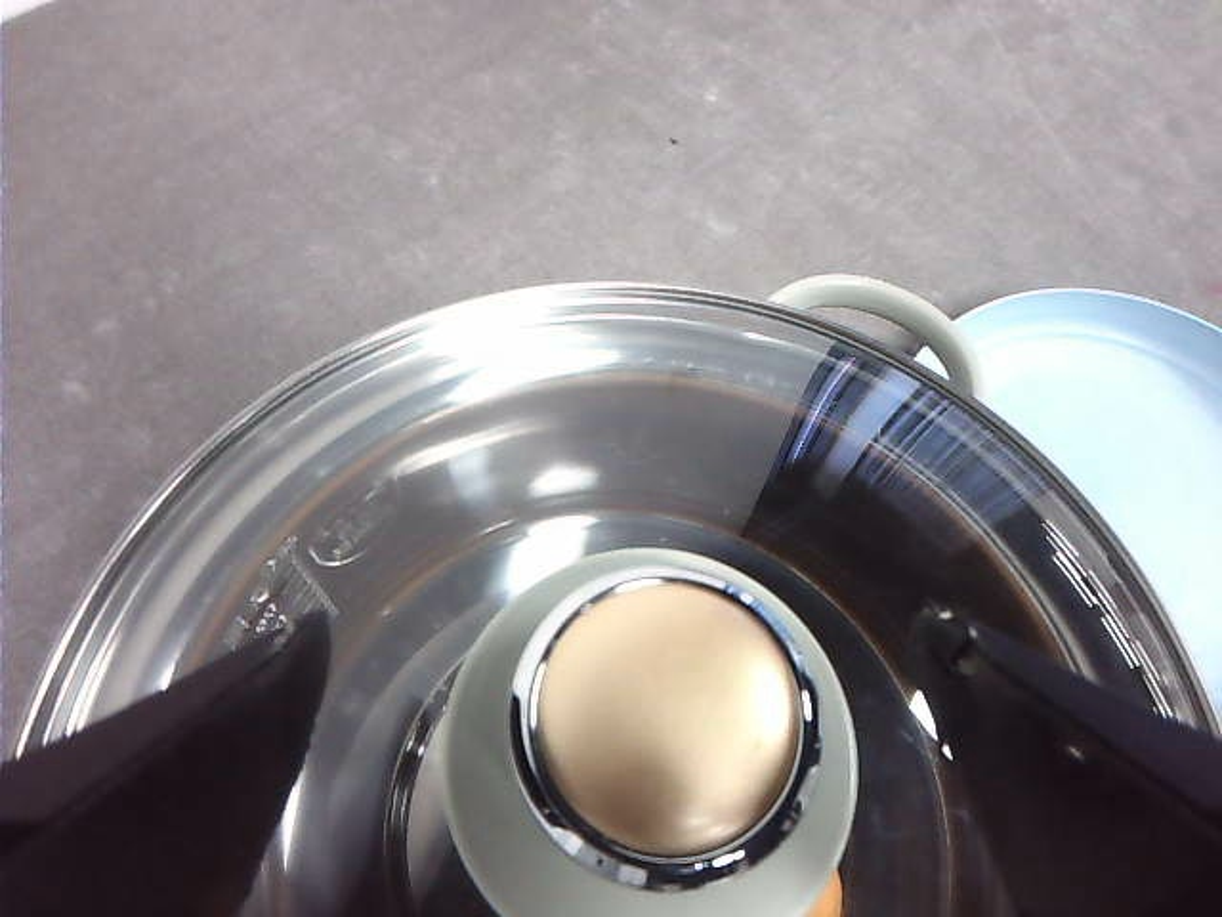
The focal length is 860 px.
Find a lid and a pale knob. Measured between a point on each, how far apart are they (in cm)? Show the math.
Lid: at (506, 438), depth ≈ 23.2 cm
Pale knob: at (669, 698), depth ≈ 13.0 cm
Gap in the image plane ≈ 5.6 cm
Depth gap = 23.2 − 13.0 = 10.2 cm
Distance = √(gap in the image plane² + depth gap²) = √(5.6² + 10.2²) = 11.6 cm
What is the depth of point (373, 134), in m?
0.436
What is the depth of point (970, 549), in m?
0.223
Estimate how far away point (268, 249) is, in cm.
40.0
